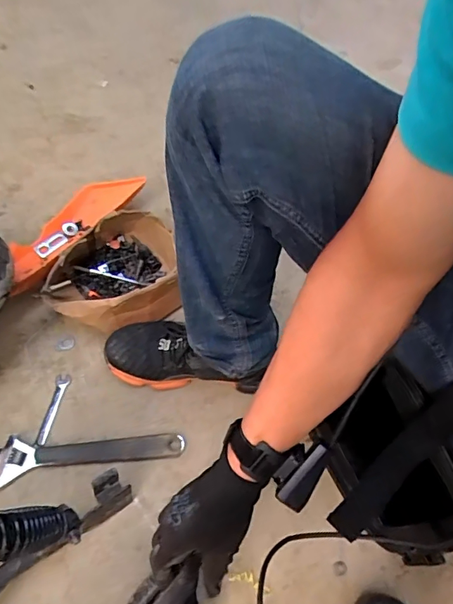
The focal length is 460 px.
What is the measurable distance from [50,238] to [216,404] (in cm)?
42.3

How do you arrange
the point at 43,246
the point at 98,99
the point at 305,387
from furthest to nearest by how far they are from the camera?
1. the point at 98,99
2. the point at 43,246
3. the point at 305,387

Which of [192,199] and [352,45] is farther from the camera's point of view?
[352,45]

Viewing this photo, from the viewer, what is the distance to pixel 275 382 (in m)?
0.397

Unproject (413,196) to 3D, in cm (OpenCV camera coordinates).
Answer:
(11.6, -6.5, 29.0)

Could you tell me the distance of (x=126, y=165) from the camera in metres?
0.949

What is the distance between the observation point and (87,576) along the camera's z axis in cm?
57.0

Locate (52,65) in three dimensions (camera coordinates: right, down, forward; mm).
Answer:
(-390, -526, 1044)

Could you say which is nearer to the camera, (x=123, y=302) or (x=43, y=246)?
(x=123, y=302)

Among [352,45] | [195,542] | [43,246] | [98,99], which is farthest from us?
[352,45]

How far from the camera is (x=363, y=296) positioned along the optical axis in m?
0.352

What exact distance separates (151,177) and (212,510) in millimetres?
687

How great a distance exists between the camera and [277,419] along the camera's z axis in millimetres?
400

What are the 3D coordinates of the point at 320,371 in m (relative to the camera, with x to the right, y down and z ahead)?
(0.078, 0.058, 0.380)

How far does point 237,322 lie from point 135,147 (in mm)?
590

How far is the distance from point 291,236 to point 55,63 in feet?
2.993

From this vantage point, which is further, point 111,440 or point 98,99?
point 98,99

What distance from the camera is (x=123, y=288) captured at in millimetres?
789

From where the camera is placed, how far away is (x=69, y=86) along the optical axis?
1.018 metres

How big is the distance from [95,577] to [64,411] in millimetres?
235

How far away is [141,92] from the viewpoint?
1080 mm

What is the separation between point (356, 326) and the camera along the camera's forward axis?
361 millimetres

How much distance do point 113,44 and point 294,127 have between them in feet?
3.295
